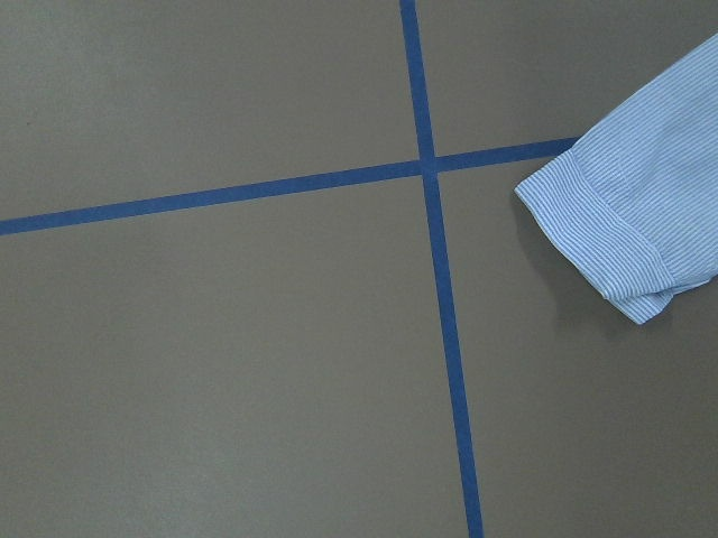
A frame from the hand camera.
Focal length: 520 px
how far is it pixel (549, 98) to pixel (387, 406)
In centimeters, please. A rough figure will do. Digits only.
23
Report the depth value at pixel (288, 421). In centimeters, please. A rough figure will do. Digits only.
35
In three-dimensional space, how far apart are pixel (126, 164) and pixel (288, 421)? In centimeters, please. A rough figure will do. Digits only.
21
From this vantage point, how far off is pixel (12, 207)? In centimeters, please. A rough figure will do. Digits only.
36
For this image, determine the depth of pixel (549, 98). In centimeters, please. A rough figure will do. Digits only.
33
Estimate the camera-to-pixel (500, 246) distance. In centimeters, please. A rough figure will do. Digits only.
34
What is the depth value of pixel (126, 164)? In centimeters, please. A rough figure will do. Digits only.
35
